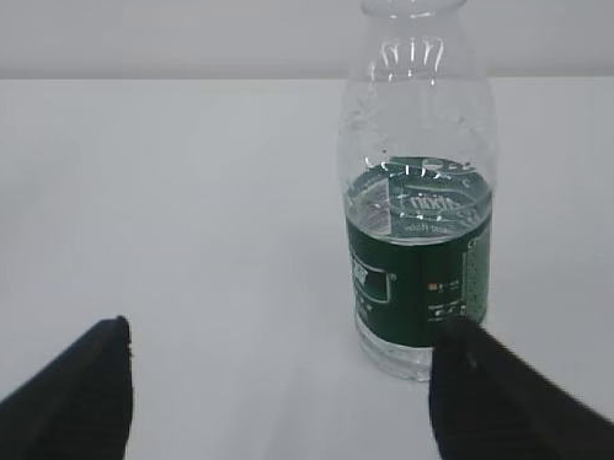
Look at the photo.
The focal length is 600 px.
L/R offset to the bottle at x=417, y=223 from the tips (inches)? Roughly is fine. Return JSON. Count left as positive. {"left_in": -2}
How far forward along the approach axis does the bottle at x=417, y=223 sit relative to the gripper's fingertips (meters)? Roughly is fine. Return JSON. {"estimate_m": 0.09}
